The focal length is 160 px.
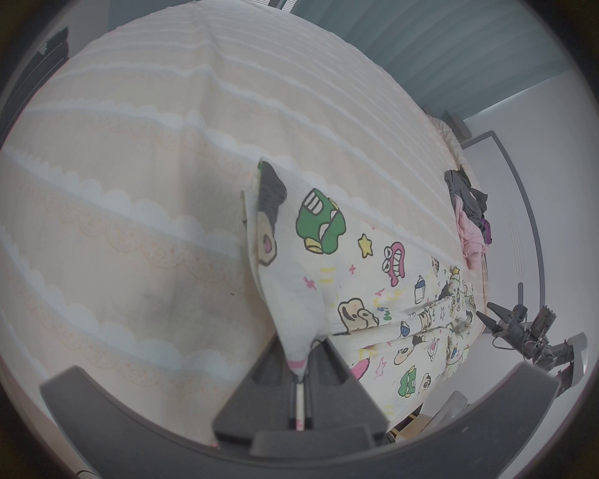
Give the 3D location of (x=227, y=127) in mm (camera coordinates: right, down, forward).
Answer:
(-60, -94, 113)

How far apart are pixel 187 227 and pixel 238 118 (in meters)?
0.11

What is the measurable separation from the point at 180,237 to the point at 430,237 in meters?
0.35

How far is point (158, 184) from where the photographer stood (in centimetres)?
8.3

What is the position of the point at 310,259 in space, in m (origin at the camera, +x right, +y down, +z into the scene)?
(0.008, 0.014, 0.110)

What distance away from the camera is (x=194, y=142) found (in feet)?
0.32

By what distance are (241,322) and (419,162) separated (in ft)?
1.55

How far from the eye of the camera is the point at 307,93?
0.572ft

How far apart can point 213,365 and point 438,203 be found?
1.637 ft

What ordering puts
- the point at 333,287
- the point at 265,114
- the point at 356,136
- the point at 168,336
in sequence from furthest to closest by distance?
the point at 356,136 → the point at 265,114 → the point at 333,287 → the point at 168,336

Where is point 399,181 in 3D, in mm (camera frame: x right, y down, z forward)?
(164, -94, 230)

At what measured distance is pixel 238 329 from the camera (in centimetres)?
8.7

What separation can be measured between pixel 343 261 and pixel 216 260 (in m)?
0.09

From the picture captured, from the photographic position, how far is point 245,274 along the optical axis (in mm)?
97

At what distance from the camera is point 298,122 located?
0.15 metres

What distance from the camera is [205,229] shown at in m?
0.09

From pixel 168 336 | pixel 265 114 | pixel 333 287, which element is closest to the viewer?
pixel 168 336

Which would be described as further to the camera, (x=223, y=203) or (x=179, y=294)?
(x=223, y=203)

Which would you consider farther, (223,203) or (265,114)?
(265,114)

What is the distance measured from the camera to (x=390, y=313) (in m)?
0.14

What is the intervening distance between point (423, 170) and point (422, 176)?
41 mm

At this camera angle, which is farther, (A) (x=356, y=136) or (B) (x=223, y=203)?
(A) (x=356, y=136)

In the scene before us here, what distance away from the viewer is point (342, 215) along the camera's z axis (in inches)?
5.18
